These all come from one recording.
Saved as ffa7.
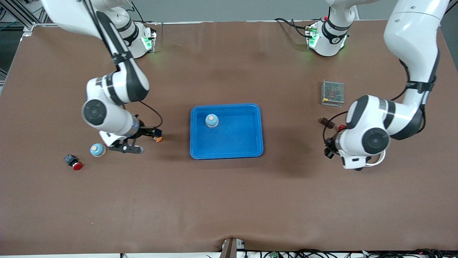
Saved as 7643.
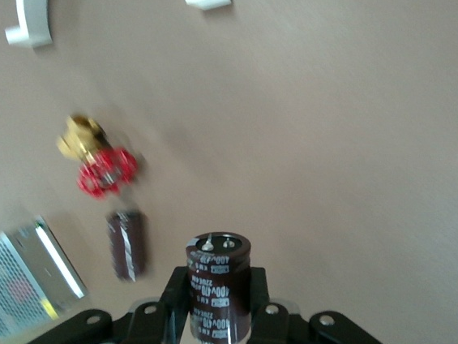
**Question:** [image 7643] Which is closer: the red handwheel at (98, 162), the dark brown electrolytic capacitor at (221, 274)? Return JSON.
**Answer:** {"value": "dark brown electrolytic capacitor"}

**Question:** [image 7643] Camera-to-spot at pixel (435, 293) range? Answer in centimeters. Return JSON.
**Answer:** {"value_cm": 23.9}

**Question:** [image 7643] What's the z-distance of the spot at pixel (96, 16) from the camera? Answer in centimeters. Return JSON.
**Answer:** {"value_cm": 27.4}

